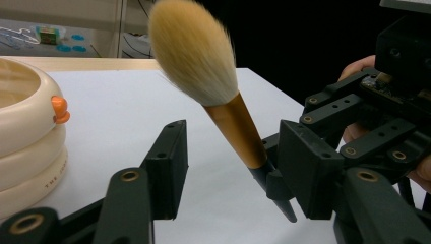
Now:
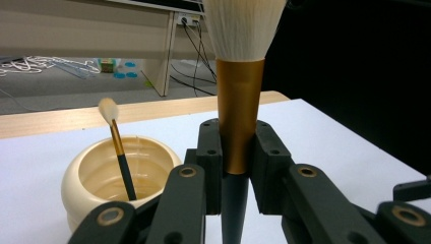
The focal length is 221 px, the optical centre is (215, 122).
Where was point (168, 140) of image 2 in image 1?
[83, 92]
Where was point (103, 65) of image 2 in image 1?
[42, 35]
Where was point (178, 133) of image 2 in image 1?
[98, 87]
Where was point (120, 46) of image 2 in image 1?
[60, 11]
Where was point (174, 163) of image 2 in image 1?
[43, 84]
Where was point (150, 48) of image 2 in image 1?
[98, 17]
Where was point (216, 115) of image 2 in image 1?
[149, 73]
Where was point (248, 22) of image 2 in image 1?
moved
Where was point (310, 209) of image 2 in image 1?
on the gripper
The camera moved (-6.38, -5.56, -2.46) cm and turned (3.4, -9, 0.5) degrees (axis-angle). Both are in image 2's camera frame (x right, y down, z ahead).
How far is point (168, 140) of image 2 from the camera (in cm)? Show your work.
Match in image 1: (83, 92)
Lens distortion: small
Without the rotation = (83, 92) rotated by (-3.4, 9, -0.5) degrees = (127, 108)
Shift in x = 127 - 168 = -41 px
Pixels from centre = 127 - 215 = -88 px
Depth = (focal length * move right - pixels from centre * move ahead) / shift = (221 * (-6.38) - (-88) * (-2.46)) / (-41) = (-1409.98 - 216.48) / (-41) = -1626.46 / (-41) = 39.7 cm
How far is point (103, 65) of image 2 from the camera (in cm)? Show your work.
Match in image 1: (42, 35)
Lens distortion: small
Without the rotation = (42, 35) rotated by (-3.4, 9, -0.5) degrees = (94, 59)
Shift in x = 94 - 103 = -9 px, too small to triangulate
Estimated depth: about 202.5 cm
